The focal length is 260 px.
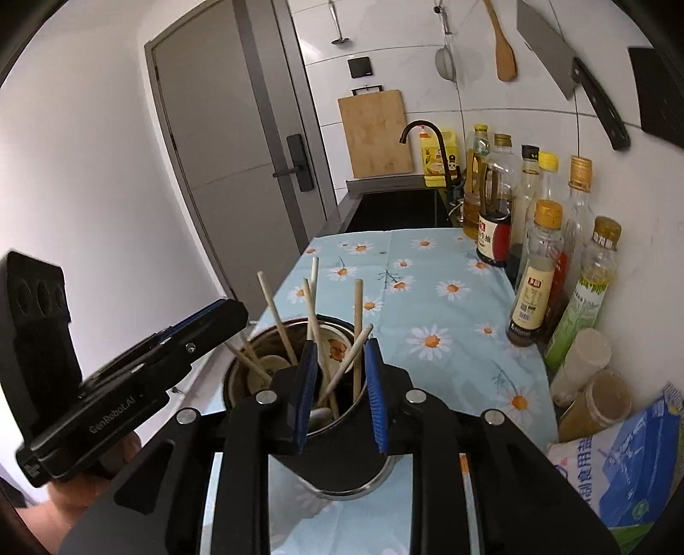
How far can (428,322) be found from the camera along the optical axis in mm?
387

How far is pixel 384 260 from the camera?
22.21 inches

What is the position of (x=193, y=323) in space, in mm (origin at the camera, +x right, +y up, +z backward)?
(-76, -21, -121)

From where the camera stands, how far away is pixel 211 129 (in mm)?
1075

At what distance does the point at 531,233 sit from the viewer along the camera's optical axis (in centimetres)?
24.0

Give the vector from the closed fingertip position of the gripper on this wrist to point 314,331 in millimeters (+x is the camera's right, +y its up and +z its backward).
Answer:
(-19, 1, -64)

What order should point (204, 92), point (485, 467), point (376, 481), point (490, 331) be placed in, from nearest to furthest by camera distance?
point (485, 467) < point (376, 481) < point (490, 331) < point (204, 92)

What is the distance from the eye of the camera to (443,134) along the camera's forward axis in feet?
2.745

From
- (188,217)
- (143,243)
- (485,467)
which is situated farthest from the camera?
(188,217)

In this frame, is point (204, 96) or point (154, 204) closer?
point (204, 96)

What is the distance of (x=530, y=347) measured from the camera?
29.0cm

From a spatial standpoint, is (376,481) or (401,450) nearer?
(401,450)

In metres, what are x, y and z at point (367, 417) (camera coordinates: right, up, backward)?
(0.017, -0.081, -0.144)

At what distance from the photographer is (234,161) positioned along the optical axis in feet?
3.833

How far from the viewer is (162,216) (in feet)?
4.095

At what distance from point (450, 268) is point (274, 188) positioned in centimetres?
101.4

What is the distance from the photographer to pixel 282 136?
1.051 meters

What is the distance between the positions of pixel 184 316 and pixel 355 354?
5.264 ft

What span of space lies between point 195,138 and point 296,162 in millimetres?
635

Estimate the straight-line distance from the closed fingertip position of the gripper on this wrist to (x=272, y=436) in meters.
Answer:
0.066

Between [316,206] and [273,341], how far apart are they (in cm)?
111.2

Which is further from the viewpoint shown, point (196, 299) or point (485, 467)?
point (196, 299)

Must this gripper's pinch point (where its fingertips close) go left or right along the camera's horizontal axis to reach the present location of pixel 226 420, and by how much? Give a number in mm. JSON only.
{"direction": "left", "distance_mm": 39}

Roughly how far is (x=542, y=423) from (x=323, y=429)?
0.268m

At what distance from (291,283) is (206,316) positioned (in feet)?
1.436

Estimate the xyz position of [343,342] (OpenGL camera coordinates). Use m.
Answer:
(0.003, -0.043, -0.190)

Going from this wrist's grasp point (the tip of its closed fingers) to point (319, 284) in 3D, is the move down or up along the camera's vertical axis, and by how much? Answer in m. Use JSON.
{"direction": "up", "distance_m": 0.034}
